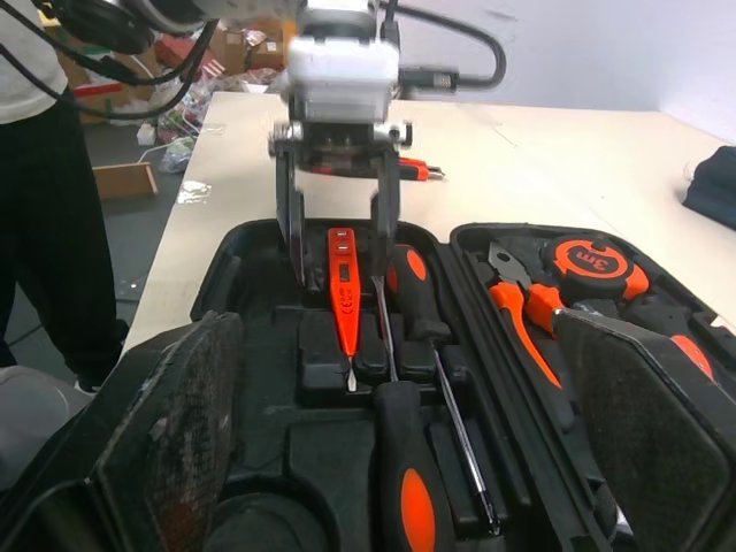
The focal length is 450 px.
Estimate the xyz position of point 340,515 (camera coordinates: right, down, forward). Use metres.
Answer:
(-0.010, 0.085, 0.160)

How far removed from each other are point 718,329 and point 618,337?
0.236 m

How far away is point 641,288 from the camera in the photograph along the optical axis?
0.934 feet

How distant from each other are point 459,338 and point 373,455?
8.3cm

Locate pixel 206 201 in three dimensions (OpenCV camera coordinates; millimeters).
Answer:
(-138, -64, 379)

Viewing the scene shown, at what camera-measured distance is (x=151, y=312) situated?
0.859 ft

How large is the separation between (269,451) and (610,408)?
142 mm

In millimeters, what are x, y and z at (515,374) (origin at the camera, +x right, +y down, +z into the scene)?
(70, 46, 214)

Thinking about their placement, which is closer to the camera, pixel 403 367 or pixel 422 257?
pixel 403 367

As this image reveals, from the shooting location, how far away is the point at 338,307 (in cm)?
24.7

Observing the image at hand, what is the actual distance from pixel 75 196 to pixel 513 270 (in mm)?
676

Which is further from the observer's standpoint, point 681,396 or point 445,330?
point 445,330

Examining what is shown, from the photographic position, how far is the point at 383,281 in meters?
0.279

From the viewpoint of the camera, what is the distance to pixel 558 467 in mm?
177

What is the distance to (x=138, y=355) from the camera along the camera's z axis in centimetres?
6.9

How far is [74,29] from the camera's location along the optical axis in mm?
294

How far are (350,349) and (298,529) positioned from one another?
88 millimetres

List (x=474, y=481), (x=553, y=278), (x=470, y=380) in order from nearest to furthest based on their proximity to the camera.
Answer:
(x=474, y=481) < (x=470, y=380) < (x=553, y=278)

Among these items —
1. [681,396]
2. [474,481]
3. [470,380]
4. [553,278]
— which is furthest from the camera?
[553,278]

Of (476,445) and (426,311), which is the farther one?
(426,311)

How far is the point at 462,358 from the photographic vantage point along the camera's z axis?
22.8 centimetres

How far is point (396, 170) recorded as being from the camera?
0.262 meters

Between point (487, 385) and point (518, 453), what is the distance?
0.037 metres
